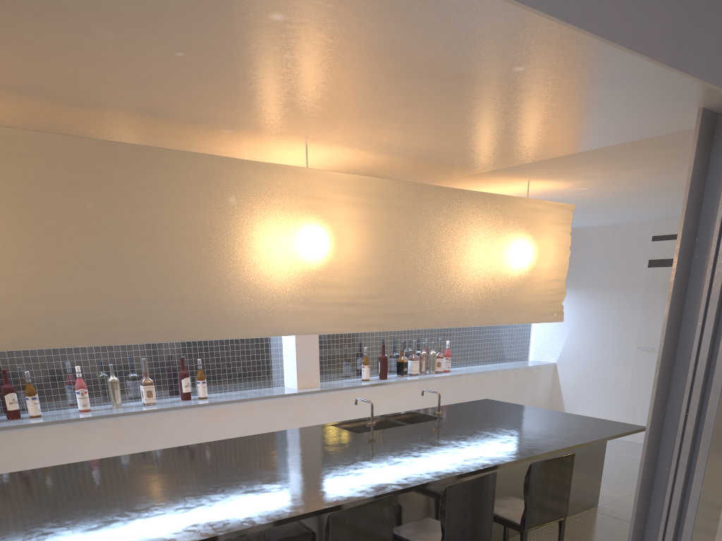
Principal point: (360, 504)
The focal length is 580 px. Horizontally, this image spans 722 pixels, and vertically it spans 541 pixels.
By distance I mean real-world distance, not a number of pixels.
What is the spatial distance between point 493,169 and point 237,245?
0.92 m

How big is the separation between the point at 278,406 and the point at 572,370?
2.08m

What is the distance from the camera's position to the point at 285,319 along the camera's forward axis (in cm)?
158

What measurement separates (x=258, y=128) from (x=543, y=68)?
0.68m

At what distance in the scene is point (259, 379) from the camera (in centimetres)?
283

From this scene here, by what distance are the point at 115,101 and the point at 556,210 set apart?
1540mm

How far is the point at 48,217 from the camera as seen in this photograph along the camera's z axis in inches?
47.2

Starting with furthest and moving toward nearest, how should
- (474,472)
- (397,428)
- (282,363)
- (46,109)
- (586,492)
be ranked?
1. (282,363)
2. (586,492)
3. (397,428)
4. (474,472)
5. (46,109)

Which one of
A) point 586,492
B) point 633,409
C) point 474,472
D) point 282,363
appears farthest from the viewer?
point 633,409

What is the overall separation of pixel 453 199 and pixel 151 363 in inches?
56.2

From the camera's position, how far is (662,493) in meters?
1.55

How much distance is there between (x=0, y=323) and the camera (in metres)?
1.20

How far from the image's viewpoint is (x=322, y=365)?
3.02m

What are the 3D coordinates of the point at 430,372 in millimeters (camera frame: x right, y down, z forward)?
(400, -757, 3343)

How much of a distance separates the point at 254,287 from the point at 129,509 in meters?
0.65

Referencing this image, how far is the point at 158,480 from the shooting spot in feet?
5.29

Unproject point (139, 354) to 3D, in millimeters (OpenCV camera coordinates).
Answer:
(-944, -634, 2470)

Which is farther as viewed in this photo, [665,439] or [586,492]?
[586,492]

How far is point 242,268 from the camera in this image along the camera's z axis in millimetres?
1469

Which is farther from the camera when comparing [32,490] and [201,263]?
[32,490]

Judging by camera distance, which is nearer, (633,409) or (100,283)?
(100,283)

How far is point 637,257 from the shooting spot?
328cm

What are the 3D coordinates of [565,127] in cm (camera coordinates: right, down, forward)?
(49, -89, 138)
